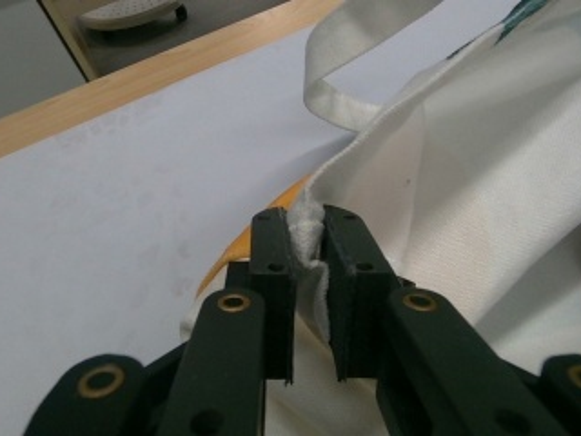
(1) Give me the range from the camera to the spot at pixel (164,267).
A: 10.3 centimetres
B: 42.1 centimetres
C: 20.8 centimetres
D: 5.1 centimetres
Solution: C
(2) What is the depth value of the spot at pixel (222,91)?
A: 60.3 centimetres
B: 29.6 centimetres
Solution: B
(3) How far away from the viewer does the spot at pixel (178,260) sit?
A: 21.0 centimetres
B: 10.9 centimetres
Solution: A
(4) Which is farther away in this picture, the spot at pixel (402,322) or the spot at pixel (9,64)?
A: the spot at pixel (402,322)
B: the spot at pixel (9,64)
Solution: B
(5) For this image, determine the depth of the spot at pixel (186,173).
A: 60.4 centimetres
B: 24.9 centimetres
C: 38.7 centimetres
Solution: B
